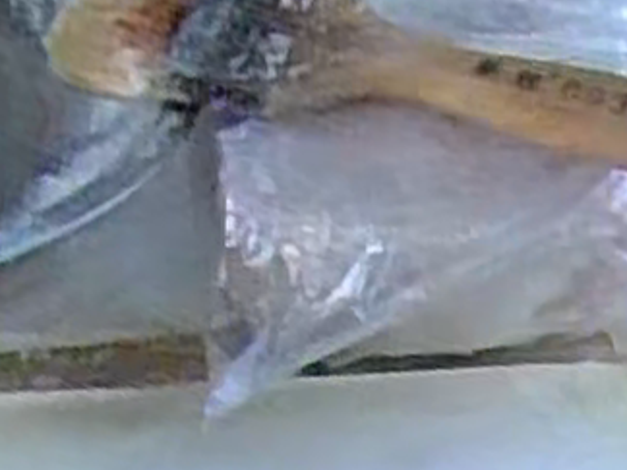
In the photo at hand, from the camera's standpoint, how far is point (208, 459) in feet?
1.20

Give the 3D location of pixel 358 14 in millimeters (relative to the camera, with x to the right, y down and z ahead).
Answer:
(11, -55, 380)

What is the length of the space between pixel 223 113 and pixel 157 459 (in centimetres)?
8.5

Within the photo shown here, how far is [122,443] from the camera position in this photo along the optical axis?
373mm

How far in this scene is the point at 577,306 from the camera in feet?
1.26

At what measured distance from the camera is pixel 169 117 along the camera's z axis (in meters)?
0.38

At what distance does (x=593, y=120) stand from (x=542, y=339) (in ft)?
0.21

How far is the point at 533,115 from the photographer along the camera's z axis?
1.183 feet

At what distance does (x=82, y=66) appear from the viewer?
38.0 cm

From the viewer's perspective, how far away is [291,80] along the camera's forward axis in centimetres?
36.9

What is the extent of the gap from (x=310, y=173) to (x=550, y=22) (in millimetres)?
81

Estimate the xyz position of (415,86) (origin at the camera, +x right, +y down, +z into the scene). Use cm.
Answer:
(2.5, -3.6, 36.9)

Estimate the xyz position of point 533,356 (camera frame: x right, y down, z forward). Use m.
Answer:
(0.058, 0.032, 0.396)

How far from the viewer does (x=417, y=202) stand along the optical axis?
363mm

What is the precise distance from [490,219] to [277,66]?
0.06 m

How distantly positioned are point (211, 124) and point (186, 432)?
7.5cm

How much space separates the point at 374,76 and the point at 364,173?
2.4 cm

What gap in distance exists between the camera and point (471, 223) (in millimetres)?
363
